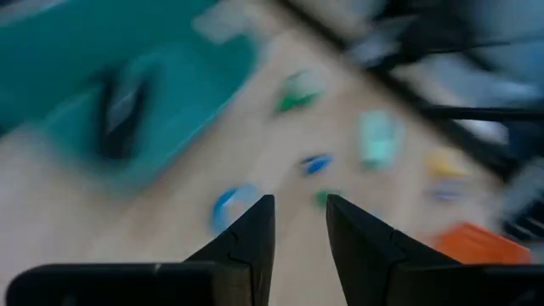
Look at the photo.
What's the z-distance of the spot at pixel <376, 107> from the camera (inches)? The spot at pixel <376, 107> appears at a camera distance of 23.1 inches.
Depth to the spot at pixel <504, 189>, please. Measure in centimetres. The estimated depth of the spot at pixel <504, 189> from the camera is 59.3 centimetres.
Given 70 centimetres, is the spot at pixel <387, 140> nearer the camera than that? yes
